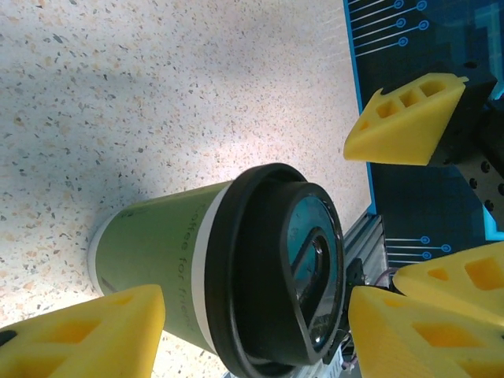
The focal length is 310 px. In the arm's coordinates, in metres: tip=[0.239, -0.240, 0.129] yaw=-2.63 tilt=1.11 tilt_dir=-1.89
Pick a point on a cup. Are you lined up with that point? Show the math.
Cup: at (170, 252)
Where the gripper would land if lowered vertically: (256, 301)
Gap right in the image ≈ -0.003 m
Gap up in the image ≈ 0.013 m
Image right, in the arm's axes = (cos(yaw), sin(yaw)) = (cos(-2.63), sin(-2.63)) = (-0.872, -0.490)
Image up, in the arm's axes = (-sin(yaw), cos(yaw)) = (0.490, -0.872)
Move = gap right × image right + gap up × image up = -0.003 × (-0.872, -0.490) + 0.013 × (0.490, -0.872) = (0.009, -0.010) m
New position = tip + move = (0.239, -0.240) + (0.009, -0.010) = (0.248, -0.250) m
Length of the move = √(0.009² + (-0.010)²) = 0.013 m
Lined up (within 0.02 m)? 0.013 < 0.02, so yes
